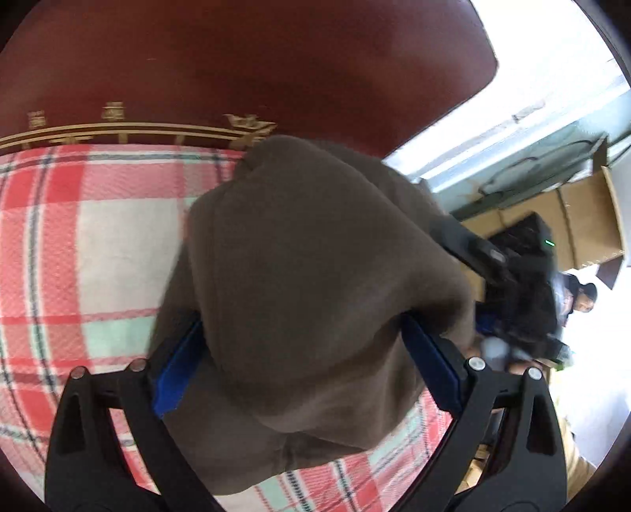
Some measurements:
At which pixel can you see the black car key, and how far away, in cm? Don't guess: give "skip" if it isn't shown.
skip

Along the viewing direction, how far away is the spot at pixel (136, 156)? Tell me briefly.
Measured from the camera, the spot at pixel (136, 156) is 13.3 cm away.

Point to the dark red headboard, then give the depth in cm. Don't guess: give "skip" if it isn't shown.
(237, 67), 12.0 cm

